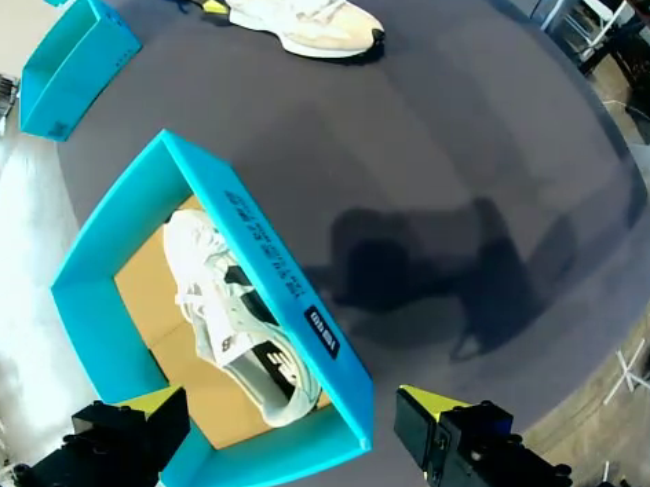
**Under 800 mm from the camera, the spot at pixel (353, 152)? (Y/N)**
Y.

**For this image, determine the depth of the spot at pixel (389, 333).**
Estimated at 351 mm.

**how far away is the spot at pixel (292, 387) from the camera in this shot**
Depth: 321 mm.

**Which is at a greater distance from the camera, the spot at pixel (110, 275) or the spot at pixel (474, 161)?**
I think the spot at pixel (110, 275).

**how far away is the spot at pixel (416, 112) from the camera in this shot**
The spot at pixel (416, 112) sits about 356 mm away.

